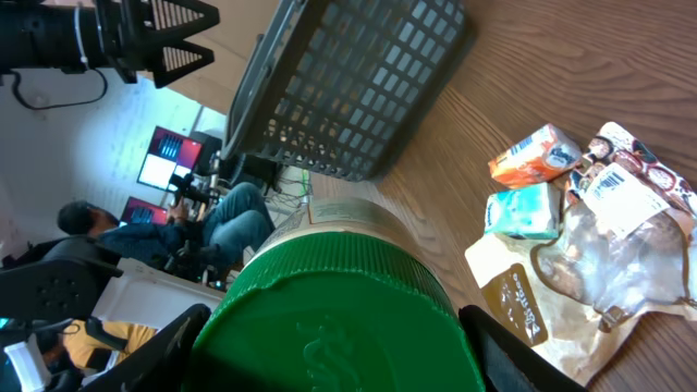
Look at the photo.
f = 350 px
Going straight from the orange packet near (536, 161) to the green packet near (521, 217) covers 5.8 cm.
The true width of the green packet near (521, 217) is 5.2 cm.
The length of the green packet near (521, 217) is about 7.3 cm.
The real-world width of the orange packet near (536, 161) is close to 5.0 cm.
